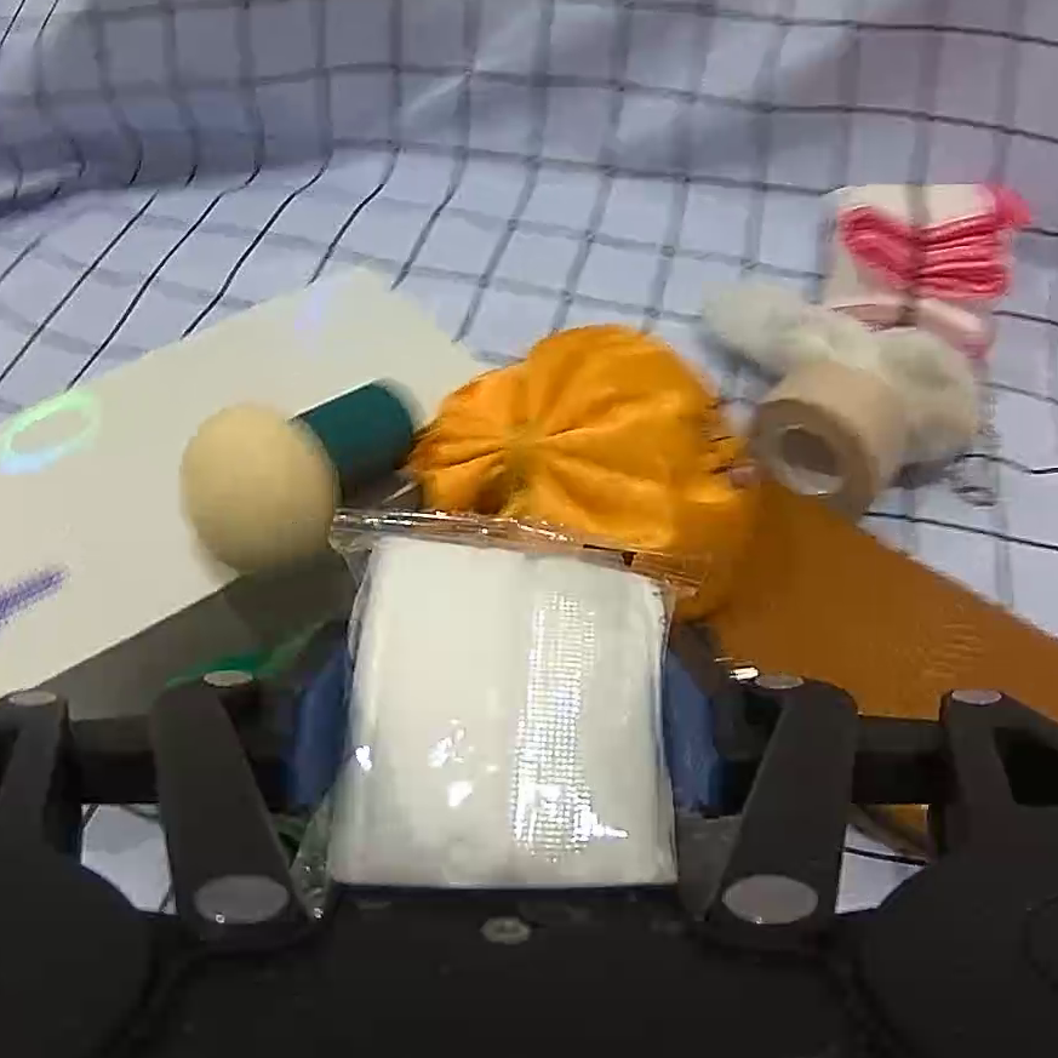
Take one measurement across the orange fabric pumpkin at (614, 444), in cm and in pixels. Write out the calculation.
True span ≈ 7.5 cm
Edge pixels: (456, 393), (746, 488)
Span in pixels = √((746 − 456)² + (488 − 393)²) = 305 px
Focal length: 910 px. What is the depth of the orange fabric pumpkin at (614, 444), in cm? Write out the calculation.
Depth = focal length × true span / span in pixels = 910 × 7.5 / 305 = 22.4 cm
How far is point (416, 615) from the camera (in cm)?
11.7
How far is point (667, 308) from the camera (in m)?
0.355
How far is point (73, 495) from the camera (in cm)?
21.2
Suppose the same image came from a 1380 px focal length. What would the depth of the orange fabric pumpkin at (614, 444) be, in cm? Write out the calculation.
Depth = focal length × true span / span in pixels = 1380 × 7.5 / 305 = 33.9 cm
